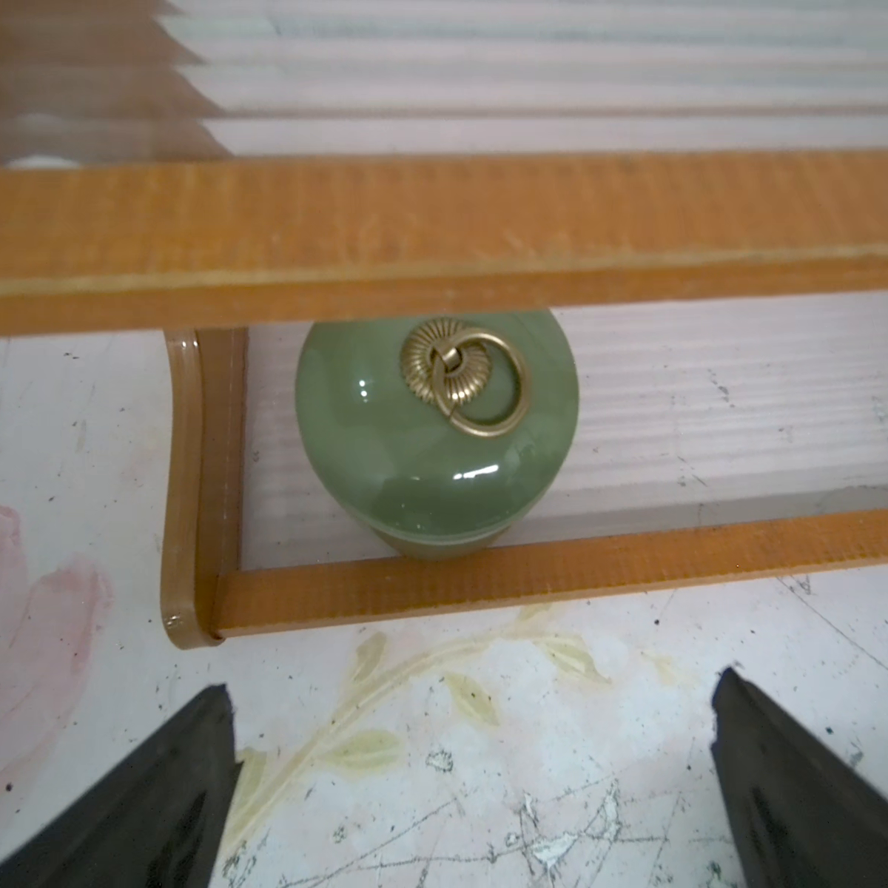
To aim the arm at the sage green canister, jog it 1.0 cm left and 4.1 cm up.
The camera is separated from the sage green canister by 11.6 cm.
